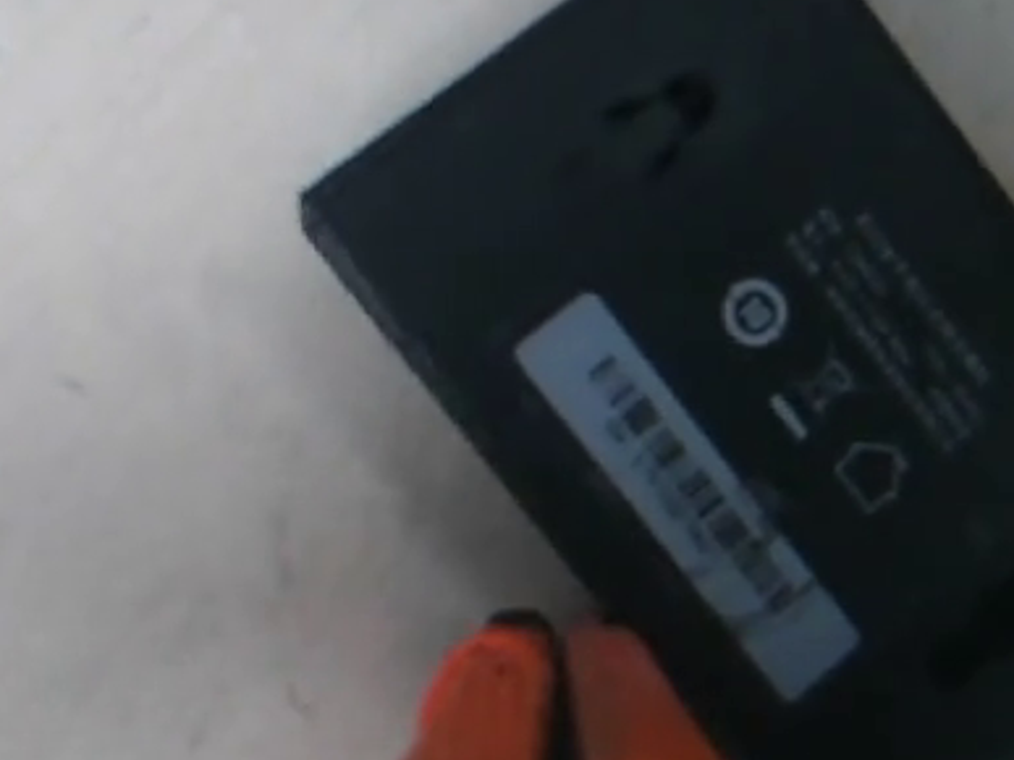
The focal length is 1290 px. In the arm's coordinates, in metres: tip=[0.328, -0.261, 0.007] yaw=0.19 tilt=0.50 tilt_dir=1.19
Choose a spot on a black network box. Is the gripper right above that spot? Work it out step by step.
Black network box: at (769, 315)
Where the gripper would land: (548, 689)
Offset right in the image ≈ 0.013 m
Offset up in the image ≈ 0.035 m
Image right, in the arm's axes = (cos(yaw), sin(yaw)) = (cos(0.19), sin(0.19)) = (0.982, 0.189)
Image up, in the arm's axes = (-sin(yaw), cos(yaw)) = (-0.189, 0.982)
Move = offset right · image right + offset up · image up = 0.013 · (0.982, 0.189) + 0.035 · (-0.189, 0.982) = (0.006, 0.037) m
Target = tip + move = (0.328, -0.261) + (0.006, 0.037) = (0.334, -0.224) m
Distance to move = √(0.006² + 0.037²) = 0.037 m
Lined up (within 0.02 m)? 0.037 ≥ 0.02, so no
